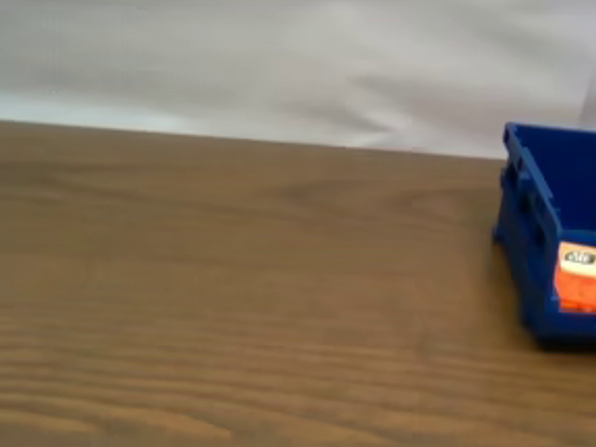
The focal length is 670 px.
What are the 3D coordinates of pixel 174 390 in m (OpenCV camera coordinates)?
(-0.060, 0.083, 0.342)

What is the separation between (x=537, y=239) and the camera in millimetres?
383

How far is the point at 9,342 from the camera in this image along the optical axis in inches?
14.69

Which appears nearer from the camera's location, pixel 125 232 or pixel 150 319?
pixel 150 319

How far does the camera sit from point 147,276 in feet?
1.401

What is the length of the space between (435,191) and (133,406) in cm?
30.3

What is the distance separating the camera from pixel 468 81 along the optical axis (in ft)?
1.852

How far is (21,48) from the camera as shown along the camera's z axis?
594 millimetres

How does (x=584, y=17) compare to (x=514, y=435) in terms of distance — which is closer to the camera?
(x=514, y=435)

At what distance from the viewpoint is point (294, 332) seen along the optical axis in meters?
0.383

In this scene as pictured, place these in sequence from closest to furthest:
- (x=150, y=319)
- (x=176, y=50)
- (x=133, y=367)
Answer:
(x=133, y=367) < (x=150, y=319) < (x=176, y=50)

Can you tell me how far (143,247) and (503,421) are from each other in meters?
0.255

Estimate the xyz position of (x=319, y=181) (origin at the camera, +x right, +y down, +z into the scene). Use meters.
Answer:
(0.019, -0.034, 0.546)

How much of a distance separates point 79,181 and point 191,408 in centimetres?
25.9

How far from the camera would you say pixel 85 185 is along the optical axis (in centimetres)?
52.7

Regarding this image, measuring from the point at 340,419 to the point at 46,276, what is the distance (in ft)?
0.675

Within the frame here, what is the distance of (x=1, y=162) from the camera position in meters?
0.553
